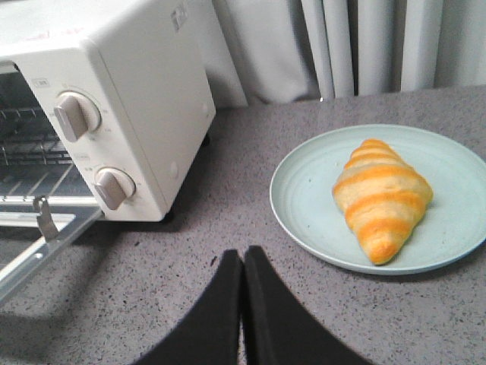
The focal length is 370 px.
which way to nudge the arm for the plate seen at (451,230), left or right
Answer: Right.
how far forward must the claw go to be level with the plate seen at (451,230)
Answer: 17.9 cm.
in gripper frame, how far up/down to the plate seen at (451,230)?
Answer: 8.4 cm down.
